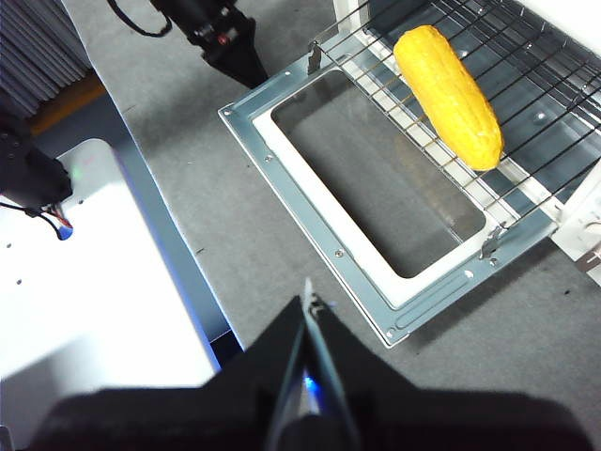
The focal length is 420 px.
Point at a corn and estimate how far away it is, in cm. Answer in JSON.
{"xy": [462, 116], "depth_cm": 30.1}
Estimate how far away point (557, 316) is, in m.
0.34
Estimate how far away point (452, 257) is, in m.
0.34
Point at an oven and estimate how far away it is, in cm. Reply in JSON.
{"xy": [411, 227], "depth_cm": 39.6}
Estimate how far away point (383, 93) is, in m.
0.42
